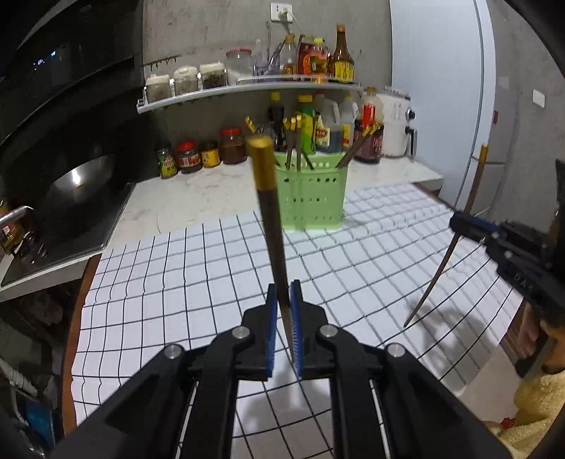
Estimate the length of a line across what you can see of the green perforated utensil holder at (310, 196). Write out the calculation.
True size ≈ 15.0 cm
Edges: (311, 155), (311, 228)
Apparent size = 228 − 155 = 73 px
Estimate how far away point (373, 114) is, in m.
0.628
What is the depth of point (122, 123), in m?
0.538
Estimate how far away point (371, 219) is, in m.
0.456
